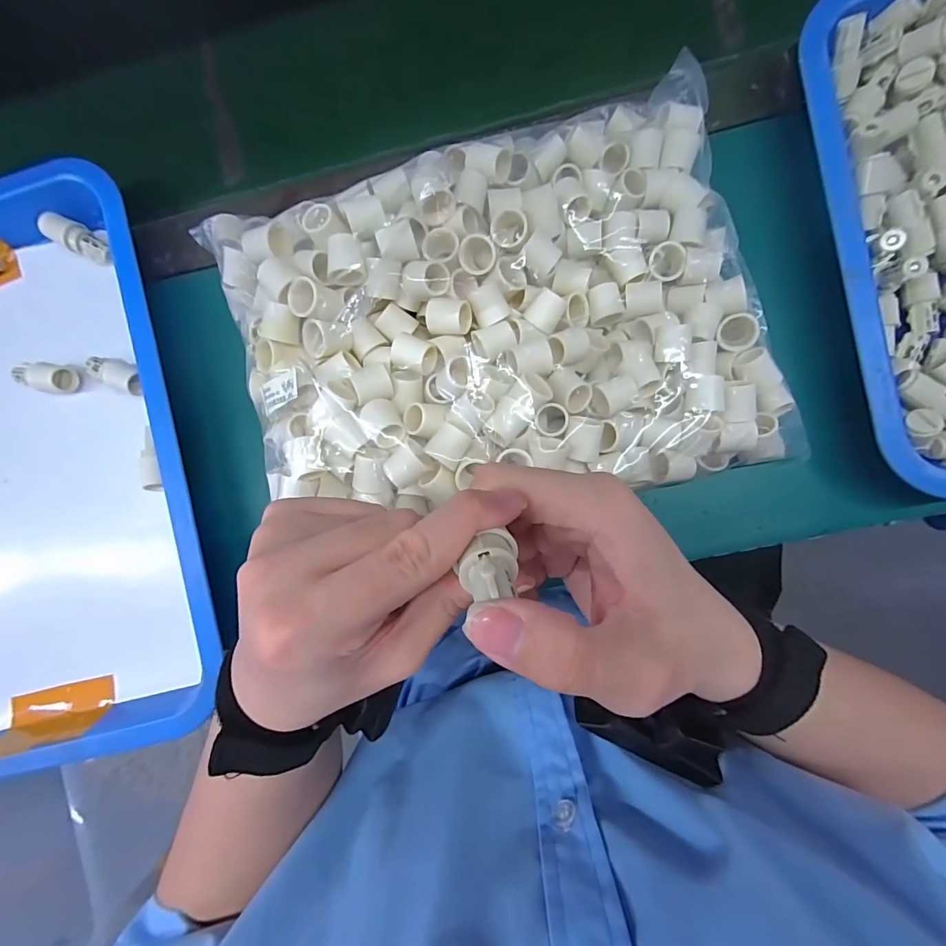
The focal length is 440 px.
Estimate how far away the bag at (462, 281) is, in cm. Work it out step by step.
Edge pixels: (250, 395), (740, 252)
Physical span ≈ 33.8 cm
Span in pixels = sqrt((740 - 250)^2 + (395 - 252)^2) = 510 px
Distance from the camera = focal length * physical span / span in pixels = 440 * 33.8 / 510 = 29.2 cm
